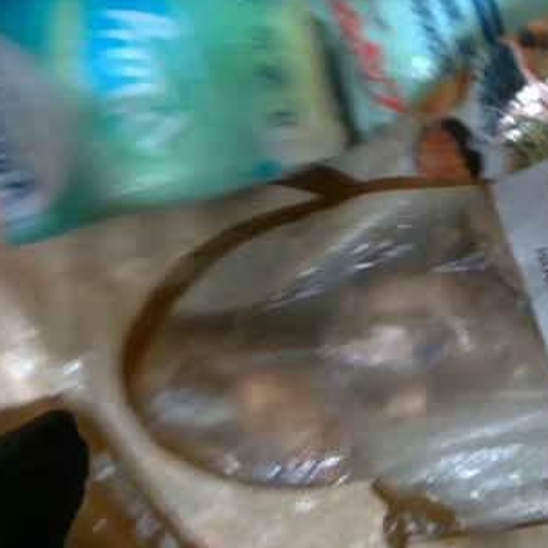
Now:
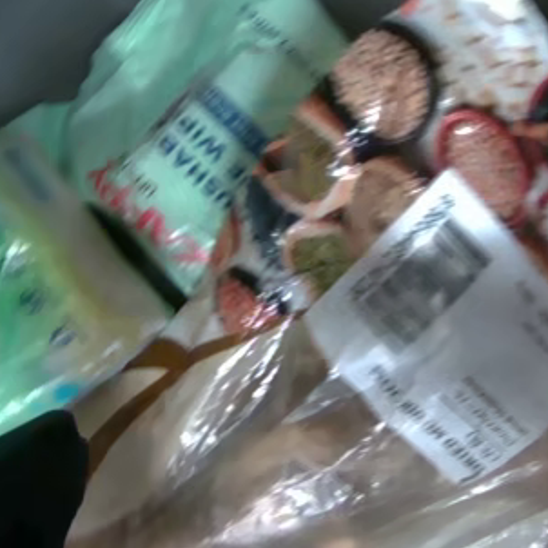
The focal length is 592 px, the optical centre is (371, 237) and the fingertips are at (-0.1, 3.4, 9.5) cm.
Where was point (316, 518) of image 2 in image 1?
[415, 365]
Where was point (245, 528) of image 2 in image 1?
[347, 353]
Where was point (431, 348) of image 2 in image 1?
out of view
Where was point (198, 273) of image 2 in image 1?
[389, 117]
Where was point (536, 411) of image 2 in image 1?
out of view
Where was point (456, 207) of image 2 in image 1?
out of view
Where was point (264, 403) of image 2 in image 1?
[419, 249]
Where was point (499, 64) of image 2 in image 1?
out of view
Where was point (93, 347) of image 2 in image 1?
[311, 137]
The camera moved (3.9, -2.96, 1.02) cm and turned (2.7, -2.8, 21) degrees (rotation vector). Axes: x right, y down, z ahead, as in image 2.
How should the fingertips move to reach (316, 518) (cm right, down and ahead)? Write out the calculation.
Same point in image 1: (415, 365)
Lens distortion: small
With the camera's turn undone = (415, 365) rotated by (-2.7, 2.8, -21) degrees = (493, 365)
Disparity in x = 493 - 316 = 177 px
Pixels from centre = 493 - 371 = 122 px
Depth = (focal length * move right - pixels from centre * move ahead) / disparity = (592 * 3.9 - 122 * 1.02) / 177 = (2308.8 - 124.44) / 177 = 2184.36 / 177 = 12.3 cm
Right of the camera = (x - centre x) * depth / focal length = (316 - 371) * 12.3 / 592 = -1.1 cm
Down from the camera = (y - centre y) * depth / focal length = (518 - 237) * 12.3 / 592 = 5.8 cm
Offset = (right, down, depth) - fingertips = (-1.1, 5.8, 12.3) - (-0.1, 3.4, 9.5) = (-1.0, 2.4, 2.8) cm
Between the fingers? no
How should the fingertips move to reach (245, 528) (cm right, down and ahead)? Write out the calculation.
Same point in image 1: (347, 353)
Lens distortion: small
With the camera's turn undone = (347, 353) rotated by (-2.7, 2.8, -21) degrees = (424, 377)
Disparity in x = 424 - 245 = 179 px
Pixels from centre = 424 - 371 = 53 px
Depth = (focal length * move right - pixels from centre * move ahead) / disparity = (592 * 3.9 - 53 * 1.02) / 179 = (2308.8 - 54.06) / 179 = 2254.74 / 179 = 12.6 cm
Right of the camera = (x - centre x) * depth / focal length = (245 - 371) * 12.6 / 592 = -2.7 cm
Down from the camera = (y - centre y) * depth / focal length = (528 - 237) * 12.6 / 592 = 6.2 cm
Offset = (right, down, depth) - fingertips = (-2.7, 6.2, 12.6) - (-0.1, 3.4, 9.5) = (-2.6, 2.8, 3.1) cm
Between the fingers? no
